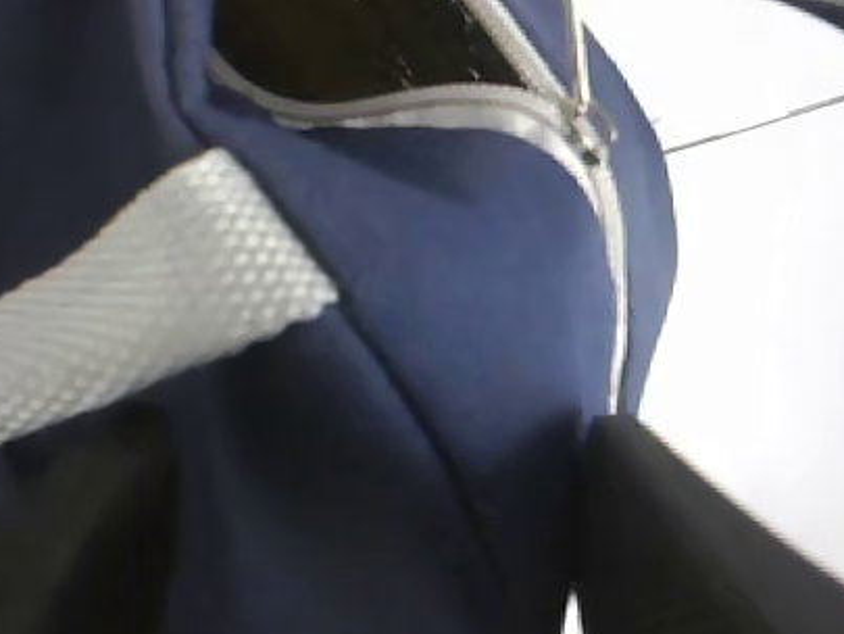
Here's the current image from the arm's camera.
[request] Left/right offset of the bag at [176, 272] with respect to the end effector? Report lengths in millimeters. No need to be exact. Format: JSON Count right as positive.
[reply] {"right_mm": -23}
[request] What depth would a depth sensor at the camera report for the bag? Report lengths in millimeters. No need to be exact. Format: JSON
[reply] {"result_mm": 107}
